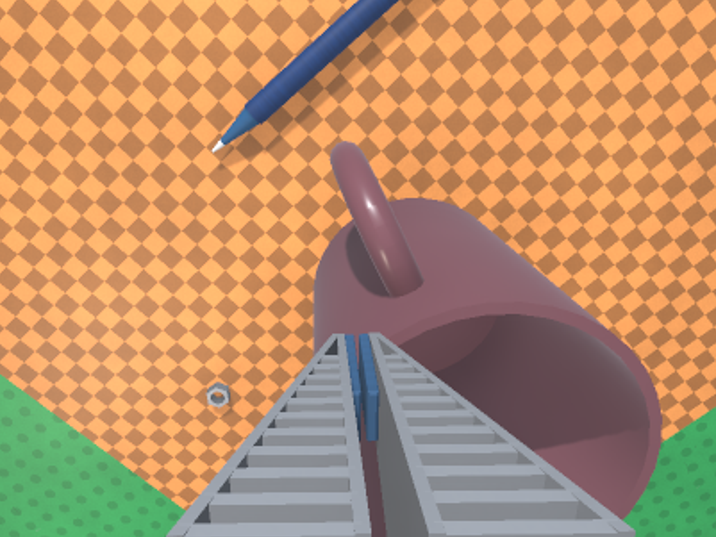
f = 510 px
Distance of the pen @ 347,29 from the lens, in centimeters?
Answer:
About 17.9 centimeters
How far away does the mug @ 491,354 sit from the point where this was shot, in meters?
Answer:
About 0.223 meters
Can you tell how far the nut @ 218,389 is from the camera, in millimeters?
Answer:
About 231 millimeters
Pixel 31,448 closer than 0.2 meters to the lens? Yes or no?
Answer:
No
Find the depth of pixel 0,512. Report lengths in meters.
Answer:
About 0.252 meters
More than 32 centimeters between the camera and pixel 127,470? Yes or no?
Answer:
No
